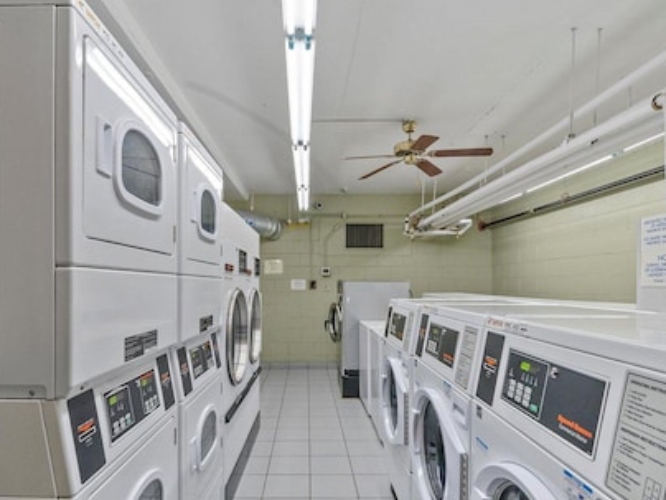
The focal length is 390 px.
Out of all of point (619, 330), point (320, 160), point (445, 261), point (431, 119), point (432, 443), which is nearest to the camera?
point (619, 330)

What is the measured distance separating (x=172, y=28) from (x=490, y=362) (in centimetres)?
251

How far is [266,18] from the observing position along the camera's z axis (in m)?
2.36

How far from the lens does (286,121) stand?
146 inches

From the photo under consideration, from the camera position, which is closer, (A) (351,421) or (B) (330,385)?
(A) (351,421)

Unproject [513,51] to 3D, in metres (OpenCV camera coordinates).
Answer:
(1.18, -1.29, 2.80)

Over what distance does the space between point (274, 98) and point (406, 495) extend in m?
2.99

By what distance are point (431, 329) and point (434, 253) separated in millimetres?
4954

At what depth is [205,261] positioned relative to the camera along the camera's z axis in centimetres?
174

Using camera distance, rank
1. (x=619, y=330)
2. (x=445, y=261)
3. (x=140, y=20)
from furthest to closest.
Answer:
1. (x=445, y=261)
2. (x=140, y=20)
3. (x=619, y=330)

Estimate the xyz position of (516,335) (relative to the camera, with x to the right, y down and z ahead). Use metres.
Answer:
(0.51, 0.25, 1.10)

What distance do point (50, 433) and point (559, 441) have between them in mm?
1087

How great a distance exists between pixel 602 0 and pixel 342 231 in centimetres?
442

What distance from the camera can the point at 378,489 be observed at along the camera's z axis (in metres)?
2.52

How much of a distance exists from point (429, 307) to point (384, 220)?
4.67m

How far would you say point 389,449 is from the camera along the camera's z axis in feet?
7.87

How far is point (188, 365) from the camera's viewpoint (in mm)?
1532

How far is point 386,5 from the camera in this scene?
2.33 m

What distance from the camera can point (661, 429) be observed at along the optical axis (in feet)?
2.05

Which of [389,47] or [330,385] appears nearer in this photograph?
[389,47]

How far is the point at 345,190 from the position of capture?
20.5 feet

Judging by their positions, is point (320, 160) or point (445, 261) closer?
point (320, 160)

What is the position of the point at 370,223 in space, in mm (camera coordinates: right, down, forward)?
(578, -392, 6478)
